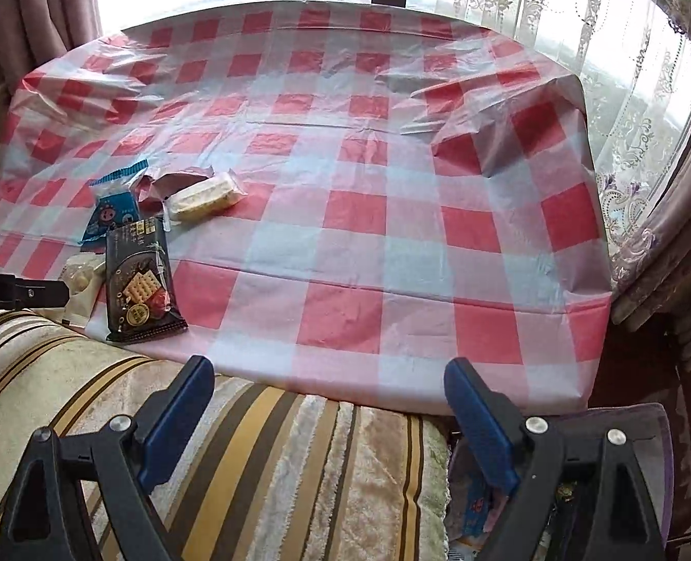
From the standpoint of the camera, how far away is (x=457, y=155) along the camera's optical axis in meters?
0.340

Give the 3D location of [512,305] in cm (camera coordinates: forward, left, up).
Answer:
(23.7, -13.9, -2.2)

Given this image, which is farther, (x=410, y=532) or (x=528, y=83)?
(x=528, y=83)

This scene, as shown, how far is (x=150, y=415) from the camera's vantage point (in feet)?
0.221

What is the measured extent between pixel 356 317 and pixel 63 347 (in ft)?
0.680

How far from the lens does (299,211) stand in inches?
11.14

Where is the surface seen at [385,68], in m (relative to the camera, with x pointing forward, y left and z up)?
(0.425, -0.068, 0.342)

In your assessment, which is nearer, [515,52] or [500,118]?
[500,118]

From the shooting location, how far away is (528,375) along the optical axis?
7.89 inches

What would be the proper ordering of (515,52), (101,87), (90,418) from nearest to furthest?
(90,418) < (515,52) < (101,87)

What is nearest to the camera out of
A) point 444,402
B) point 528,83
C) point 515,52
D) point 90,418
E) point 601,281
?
point 90,418

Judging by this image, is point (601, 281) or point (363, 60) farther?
point (363, 60)

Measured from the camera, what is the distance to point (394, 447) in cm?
14.9

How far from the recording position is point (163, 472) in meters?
0.061

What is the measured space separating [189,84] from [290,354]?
53.1 centimetres

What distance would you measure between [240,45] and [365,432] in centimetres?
62.2

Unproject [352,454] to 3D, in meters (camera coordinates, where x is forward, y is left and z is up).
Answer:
(0.135, -0.004, -0.083)

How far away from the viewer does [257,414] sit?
14.0cm

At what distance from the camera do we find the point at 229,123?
38.6 cm

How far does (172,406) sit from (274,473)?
64 millimetres

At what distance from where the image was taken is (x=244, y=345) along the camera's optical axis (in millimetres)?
202

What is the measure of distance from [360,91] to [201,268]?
1.177 ft

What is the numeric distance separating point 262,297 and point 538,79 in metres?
0.378
